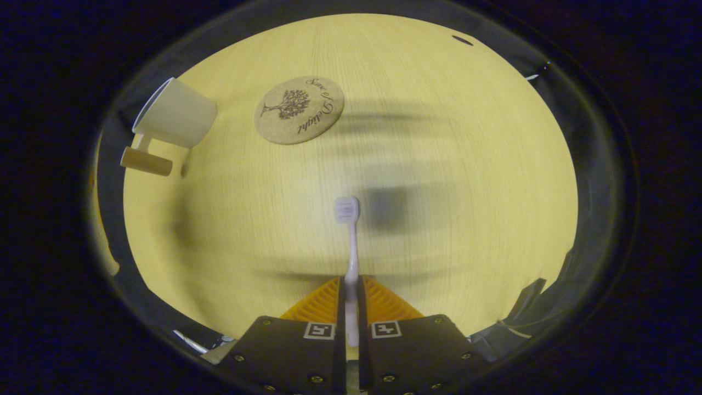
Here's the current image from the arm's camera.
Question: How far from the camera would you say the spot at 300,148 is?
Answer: 16.9 cm

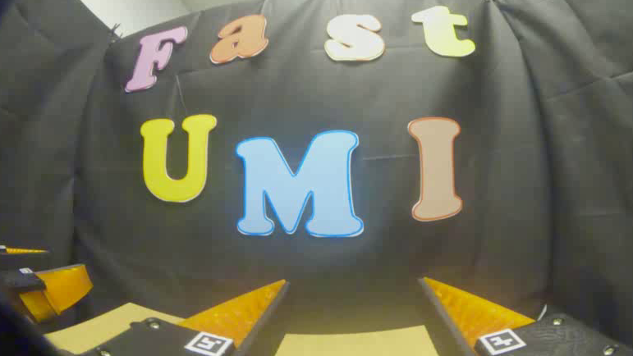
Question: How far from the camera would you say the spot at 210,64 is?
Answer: 75.7 cm

